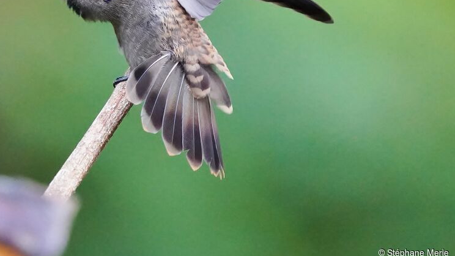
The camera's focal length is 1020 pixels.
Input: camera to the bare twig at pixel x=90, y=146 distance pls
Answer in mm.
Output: Depth: 285 mm.
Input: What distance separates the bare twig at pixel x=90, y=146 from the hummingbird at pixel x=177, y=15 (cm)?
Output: About 9.7 cm, straight-line.
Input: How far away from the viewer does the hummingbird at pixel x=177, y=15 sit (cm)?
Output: It's roughly 36.9 cm from the lens.
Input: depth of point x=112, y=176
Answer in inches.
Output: Depth: 16.5 in.
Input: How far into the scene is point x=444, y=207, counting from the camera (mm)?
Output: Looks like 426 mm.
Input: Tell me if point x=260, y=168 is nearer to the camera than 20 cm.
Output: No
